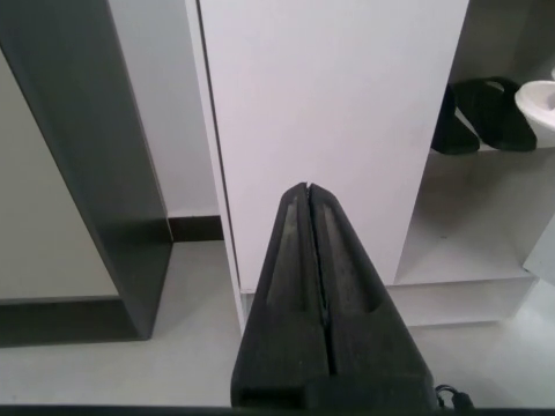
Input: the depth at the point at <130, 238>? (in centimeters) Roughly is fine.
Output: 63 cm
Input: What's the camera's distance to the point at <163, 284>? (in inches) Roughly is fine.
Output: 31 in
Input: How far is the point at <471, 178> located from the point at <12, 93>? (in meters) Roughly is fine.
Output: 0.79 m
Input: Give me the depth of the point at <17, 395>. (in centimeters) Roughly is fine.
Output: 62 cm
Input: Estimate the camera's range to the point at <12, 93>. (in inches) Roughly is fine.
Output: 15 in
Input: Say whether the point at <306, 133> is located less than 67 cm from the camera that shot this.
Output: yes
